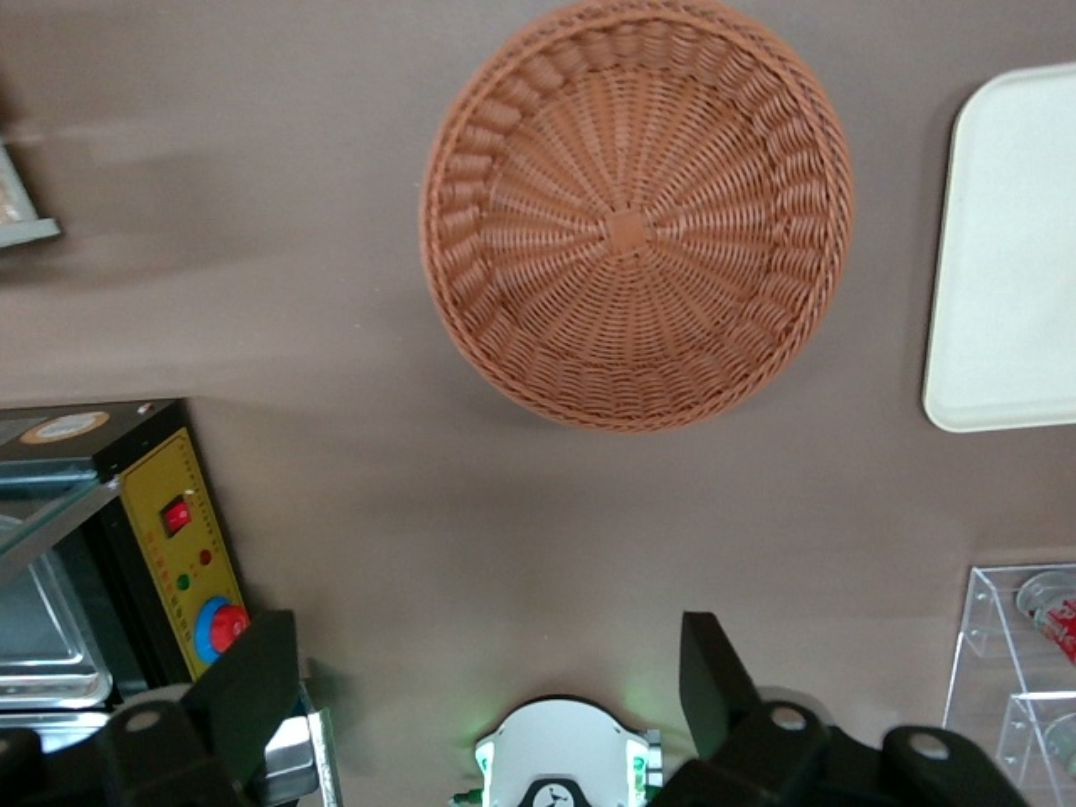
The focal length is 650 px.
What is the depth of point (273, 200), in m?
0.505
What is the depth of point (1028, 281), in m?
0.491
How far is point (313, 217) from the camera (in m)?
0.508
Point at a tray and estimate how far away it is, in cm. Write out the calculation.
Position in the image: (1009, 253)
Edge pixels: (998, 76), (998, 429)
Size in the image = 429 - 76 = 353 px
True size: about 26.8 cm
Depth = focal length * true size / size in the image = 650 * 26.8 / 353 = 49.3 cm
